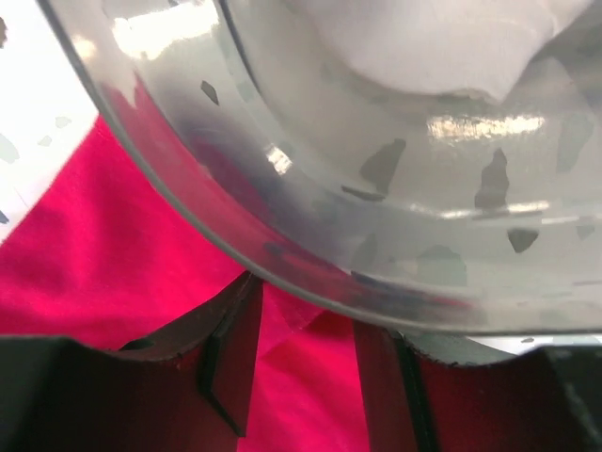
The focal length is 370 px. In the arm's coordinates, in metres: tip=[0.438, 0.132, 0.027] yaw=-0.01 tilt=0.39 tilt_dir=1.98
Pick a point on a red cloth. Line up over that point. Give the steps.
Red cloth: at (103, 264)
Spot straight below the gripper: (306, 270)
Offset right in the image: about -0.103 m
Offset up in the image: about -0.014 m
Image right, in the arm's axes = (cos(yaw), sin(yaw)) = (cos(-0.01), sin(-0.01)) = (1.000, -0.010)
Image up, in the arm's axes = (-sin(yaw), cos(yaw)) = (0.010, 1.000)
Move = offset right * image right + offset up * image up = -0.103 * (1.000, -0.010) + (-0.014) * (0.010, 1.000) = (-0.103, -0.013) m
Target = tip + move = (0.438, 0.132) + (-0.103, -0.013) = (0.335, 0.119) m
Distance to move = sqrt((-0.103)^2 + (-0.013)^2) = 0.104 m
Lined up before the move (within 0.02 m)? 0.104 >= 0.02, so no
